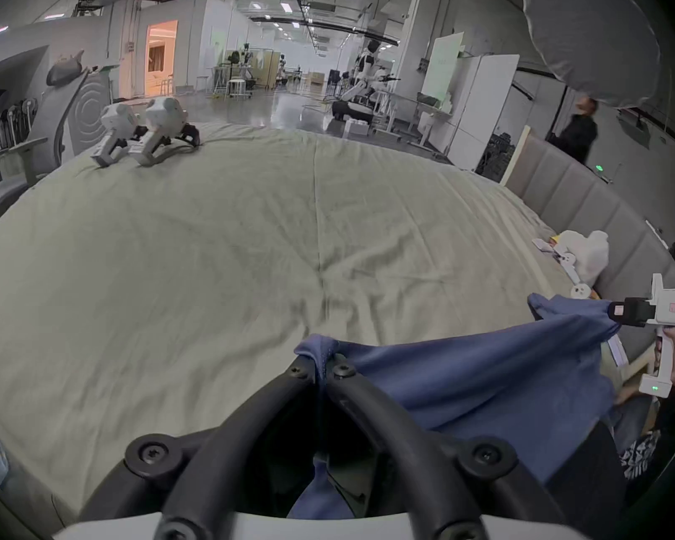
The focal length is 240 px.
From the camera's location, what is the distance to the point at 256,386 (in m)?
0.210

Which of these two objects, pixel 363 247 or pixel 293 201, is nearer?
pixel 363 247

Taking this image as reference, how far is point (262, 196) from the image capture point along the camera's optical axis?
17.58 inches

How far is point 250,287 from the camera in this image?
29.1 cm

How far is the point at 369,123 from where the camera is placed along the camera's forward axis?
335.0 cm

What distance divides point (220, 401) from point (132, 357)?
11.3cm

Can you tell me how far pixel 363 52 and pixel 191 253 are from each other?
4223 mm

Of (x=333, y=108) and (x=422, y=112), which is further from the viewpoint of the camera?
(x=422, y=112)

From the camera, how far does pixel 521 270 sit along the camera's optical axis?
502mm

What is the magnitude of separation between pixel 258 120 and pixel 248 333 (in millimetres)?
3576

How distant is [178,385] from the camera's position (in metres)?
0.183

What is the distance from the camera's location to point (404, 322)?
0.313 m

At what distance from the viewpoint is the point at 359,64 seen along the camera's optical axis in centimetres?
282.4

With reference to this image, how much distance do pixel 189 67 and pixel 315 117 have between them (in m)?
4.258

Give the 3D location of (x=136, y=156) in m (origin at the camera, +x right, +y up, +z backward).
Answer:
(-0.517, 0.288, -0.417)

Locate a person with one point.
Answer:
(577, 135)

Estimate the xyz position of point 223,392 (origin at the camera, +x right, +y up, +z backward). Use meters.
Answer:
(-0.108, -0.122, -0.195)

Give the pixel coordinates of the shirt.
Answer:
[461, 370]
